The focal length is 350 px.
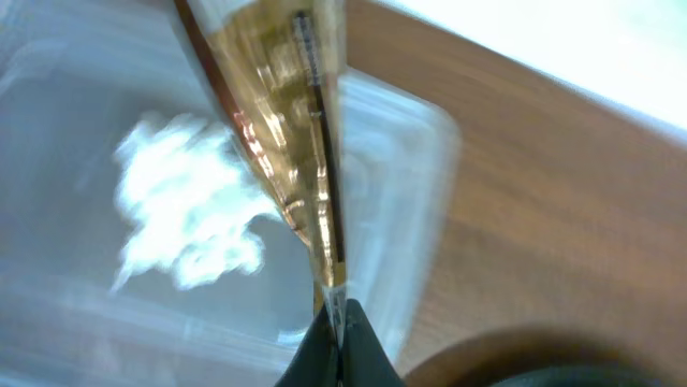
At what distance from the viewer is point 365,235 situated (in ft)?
0.913

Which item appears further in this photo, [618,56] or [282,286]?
[618,56]

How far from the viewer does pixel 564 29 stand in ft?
0.978

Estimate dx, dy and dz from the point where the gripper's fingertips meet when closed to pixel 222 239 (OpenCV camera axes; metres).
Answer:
(-0.085, -0.002, 0.150)

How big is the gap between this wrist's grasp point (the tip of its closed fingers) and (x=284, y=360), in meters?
0.198

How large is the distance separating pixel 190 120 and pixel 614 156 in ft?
1.186

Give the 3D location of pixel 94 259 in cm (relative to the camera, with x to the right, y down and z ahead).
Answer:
(-18.1, 4.7, 25.1)

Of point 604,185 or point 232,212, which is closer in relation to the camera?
point 232,212

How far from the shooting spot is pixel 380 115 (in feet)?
0.944

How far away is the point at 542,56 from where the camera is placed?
0.306 metres

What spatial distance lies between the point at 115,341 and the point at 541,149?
0.374 metres

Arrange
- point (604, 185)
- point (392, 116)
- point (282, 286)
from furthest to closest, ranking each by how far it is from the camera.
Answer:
point (604, 185) → point (392, 116) → point (282, 286)

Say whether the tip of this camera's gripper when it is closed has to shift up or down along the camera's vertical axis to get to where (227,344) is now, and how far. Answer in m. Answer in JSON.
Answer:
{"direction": "down", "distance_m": 0.078}

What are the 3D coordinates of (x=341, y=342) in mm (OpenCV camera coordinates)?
(-1, 30, 71)

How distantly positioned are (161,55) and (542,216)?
0.337m

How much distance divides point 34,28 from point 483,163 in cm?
36.0

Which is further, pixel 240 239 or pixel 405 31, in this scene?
pixel 405 31

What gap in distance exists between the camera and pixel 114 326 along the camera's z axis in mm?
251

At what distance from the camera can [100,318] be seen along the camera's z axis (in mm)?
250

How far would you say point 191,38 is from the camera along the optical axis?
0.870 feet

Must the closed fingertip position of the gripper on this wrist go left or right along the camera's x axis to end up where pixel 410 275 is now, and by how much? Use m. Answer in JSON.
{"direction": "right", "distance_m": 0.055}

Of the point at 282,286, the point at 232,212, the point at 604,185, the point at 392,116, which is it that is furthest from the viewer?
the point at 604,185

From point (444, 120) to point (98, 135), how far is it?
271 millimetres

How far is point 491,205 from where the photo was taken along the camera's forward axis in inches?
11.64

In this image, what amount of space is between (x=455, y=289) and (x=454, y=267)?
0.061 ft

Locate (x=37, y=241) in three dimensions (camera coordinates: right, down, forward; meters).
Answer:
(-0.220, 0.033, 0.247)

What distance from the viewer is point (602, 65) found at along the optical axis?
30.8 cm
